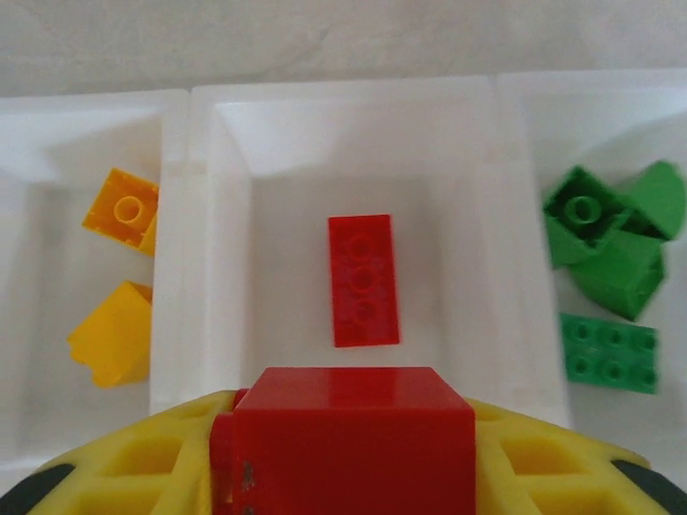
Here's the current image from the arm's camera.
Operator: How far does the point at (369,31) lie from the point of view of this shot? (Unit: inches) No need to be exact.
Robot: 10 in
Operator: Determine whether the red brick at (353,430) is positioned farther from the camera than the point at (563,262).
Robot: No
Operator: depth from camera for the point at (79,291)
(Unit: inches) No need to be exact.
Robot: 9 in
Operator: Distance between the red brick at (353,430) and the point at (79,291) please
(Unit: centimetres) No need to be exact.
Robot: 22 cm
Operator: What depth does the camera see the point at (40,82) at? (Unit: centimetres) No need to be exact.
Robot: 26 cm
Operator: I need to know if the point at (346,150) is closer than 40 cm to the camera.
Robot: Yes
